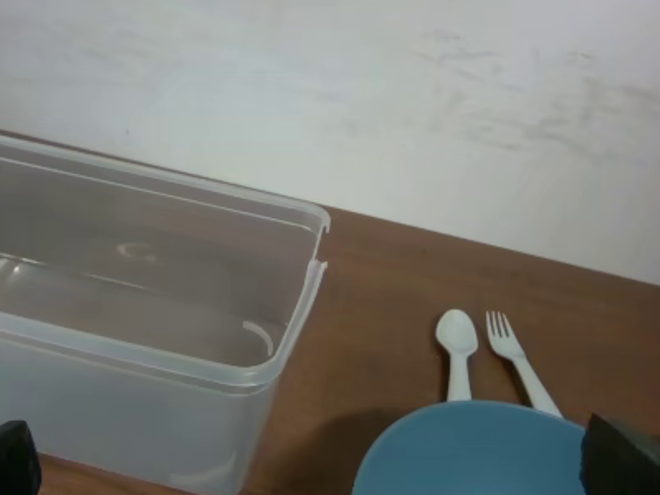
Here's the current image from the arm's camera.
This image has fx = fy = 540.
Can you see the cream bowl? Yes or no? No.
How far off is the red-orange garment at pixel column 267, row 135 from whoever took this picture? Can't see any red-orange garment.
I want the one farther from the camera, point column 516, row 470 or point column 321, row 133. Point column 321, row 133.
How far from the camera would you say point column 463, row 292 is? 512 mm.
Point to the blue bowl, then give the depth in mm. column 475, row 479, 286 mm
